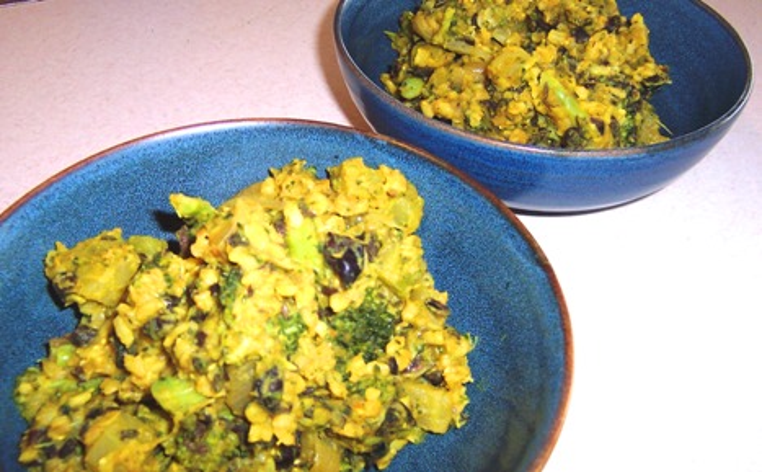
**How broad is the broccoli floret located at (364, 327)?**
I'd put it at 19 mm.

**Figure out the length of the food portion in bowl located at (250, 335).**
Roughly 140 mm.

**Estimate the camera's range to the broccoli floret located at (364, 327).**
340 mm from the camera.

